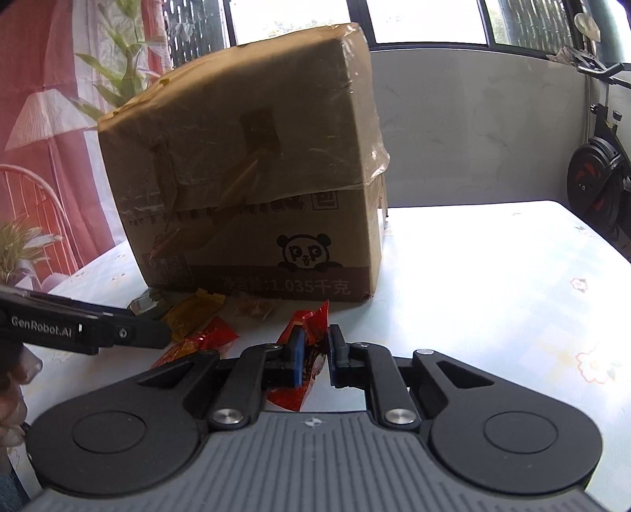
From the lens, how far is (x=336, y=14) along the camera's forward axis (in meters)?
1.189

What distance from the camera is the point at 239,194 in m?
0.224

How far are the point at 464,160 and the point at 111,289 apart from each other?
157.3cm

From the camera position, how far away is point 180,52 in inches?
55.44

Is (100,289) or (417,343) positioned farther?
(100,289)

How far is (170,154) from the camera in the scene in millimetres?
233

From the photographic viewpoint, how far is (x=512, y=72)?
1045 mm

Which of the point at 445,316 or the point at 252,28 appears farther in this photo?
the point at 252,28

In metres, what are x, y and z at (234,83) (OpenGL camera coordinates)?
(-0.058, 0.130, -0.183)

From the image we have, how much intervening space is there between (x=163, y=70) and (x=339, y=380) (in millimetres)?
1016

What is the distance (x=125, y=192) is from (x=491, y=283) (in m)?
0.390

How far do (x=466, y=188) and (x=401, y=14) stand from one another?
105.1cm

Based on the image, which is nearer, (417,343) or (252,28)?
(417,343)

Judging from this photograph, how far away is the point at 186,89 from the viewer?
0.193 metres

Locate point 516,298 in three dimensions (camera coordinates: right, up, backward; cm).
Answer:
(17.3, -3.3, -20.7)

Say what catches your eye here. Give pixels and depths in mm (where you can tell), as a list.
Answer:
- red snack pouch [310,334]
- table [493,276]: 244 mm
- yellow packets [193,315]: 261 mm

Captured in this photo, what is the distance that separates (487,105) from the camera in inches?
46.15

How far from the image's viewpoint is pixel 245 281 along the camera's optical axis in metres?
0.278
